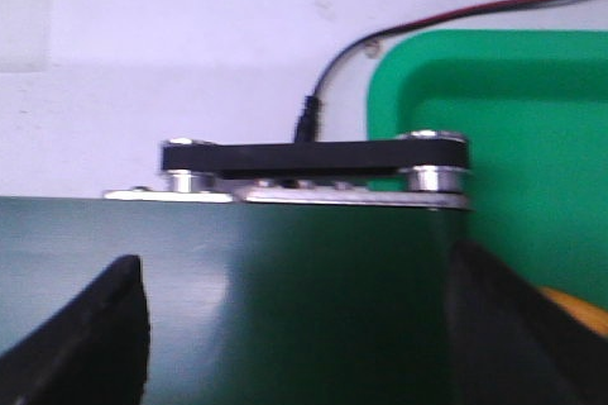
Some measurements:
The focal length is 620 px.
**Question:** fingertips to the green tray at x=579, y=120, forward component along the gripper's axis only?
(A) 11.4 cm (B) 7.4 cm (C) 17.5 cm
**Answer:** C

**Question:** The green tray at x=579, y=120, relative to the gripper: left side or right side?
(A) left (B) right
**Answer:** B

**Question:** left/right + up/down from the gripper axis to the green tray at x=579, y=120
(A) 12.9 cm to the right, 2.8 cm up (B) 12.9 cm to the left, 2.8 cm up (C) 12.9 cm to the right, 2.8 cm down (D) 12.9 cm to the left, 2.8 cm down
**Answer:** C

